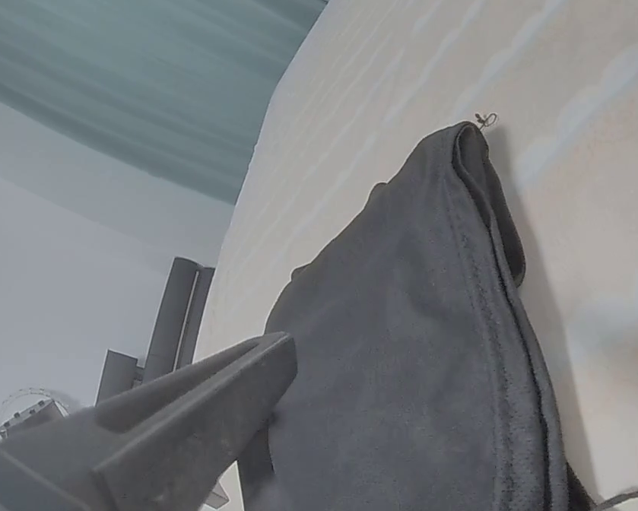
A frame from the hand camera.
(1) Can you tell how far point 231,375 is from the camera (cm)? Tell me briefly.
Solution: The depth of point 231,375 is 8.7 cm.
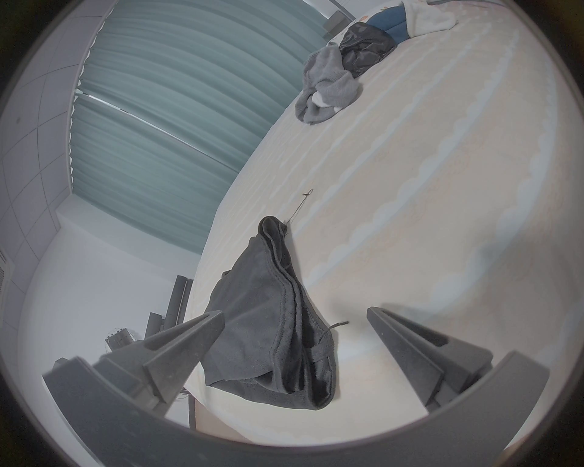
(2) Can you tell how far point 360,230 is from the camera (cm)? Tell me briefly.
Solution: The depth of point 360,230 is 13.4 cm.
